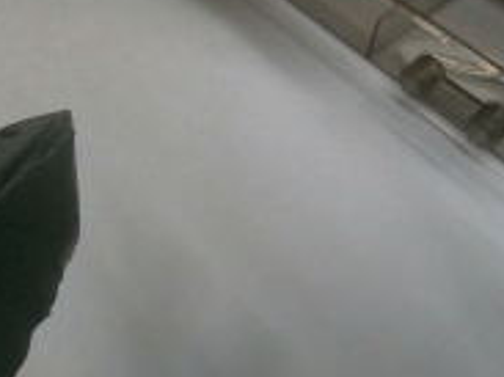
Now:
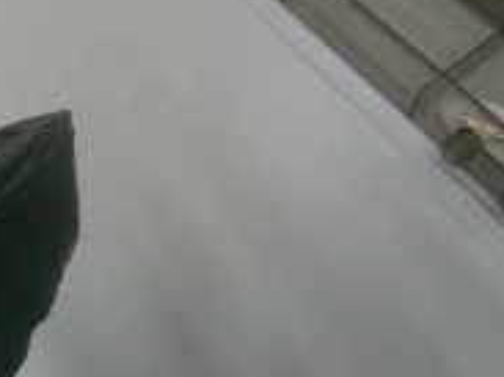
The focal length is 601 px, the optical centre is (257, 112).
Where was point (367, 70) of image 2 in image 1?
[321, 14]
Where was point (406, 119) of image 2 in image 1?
[364, 62]
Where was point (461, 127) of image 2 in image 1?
[420, 56]
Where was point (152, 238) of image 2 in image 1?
[87, 183]
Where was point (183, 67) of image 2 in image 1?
[125, 19]
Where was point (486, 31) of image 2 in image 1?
out of view
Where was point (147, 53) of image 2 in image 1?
[87, 7]
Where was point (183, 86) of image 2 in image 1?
[125, 37]
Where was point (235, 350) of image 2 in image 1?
[178, 295]
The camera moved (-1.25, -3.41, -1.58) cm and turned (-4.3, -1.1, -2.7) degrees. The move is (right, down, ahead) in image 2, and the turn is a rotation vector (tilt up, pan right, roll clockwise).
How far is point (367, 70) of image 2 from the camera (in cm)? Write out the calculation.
Match in image 1: (321, 14)
Lens distortion: small
Corrected for the turn = (321, 14) rotated by (4.3, 1.1, 2.7) degrees = (339, -30)
Parallax in y = -30 - 70 = -100 px
Pixels from centre = -30 - 112 = -142 px
Depth = (focal length · move down - pixels from centre · move ahead) / parallax = (601 · (-3.41) - (-142) · (-1.58)) / (-100) = (-2049.41 - 224.36) / (-100) = -2273.77 / (-100) = 22.7 cm
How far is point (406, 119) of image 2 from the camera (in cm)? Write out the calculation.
Match in image 1: (364, 62)
Lens distortion: small
Corrected for the turn = (364, 62) rotated by (4.3, 1.1, 2.7) degrees = (380, 21)
Parallax in y = 21 - 119 = -98 px
Pixels from centre = 21 - 112 = -91 px
Depth = (focal length · move down - pixels from centre · move ahead) / parallax = (601 · (-3.41) - (-91) · (-1.58)) / (-98) = (-2049.41 - 143.78) / (-98) = -2193.19 / (-98) = 22.4 cm
